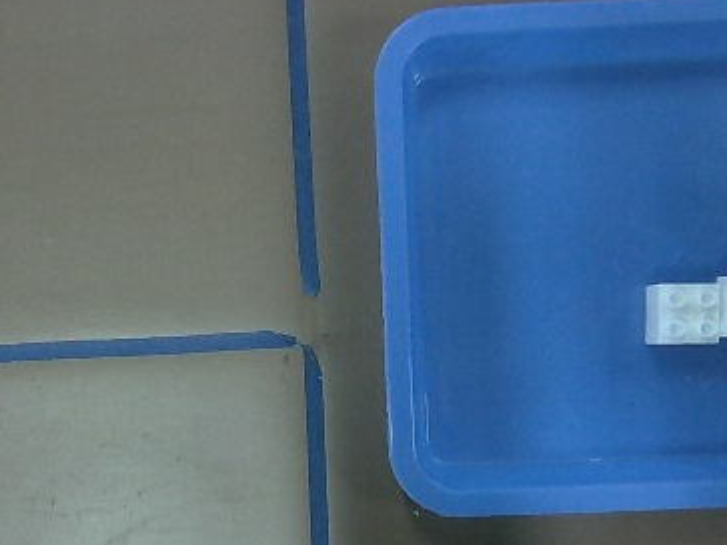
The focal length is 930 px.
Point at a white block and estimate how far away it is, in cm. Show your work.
Position in the image: (679, 307)
Edge pixels: (647, 313), (717, 313)
Apparent span = 717 - 647 = 70 px
True span ≈ 3.6 cm
Distance = focal length * true span / apparent span = 930 * 3.6 / 70 = 47.8 cm
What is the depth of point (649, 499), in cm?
48.9
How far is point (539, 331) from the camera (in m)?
0.517
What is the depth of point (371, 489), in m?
0.526
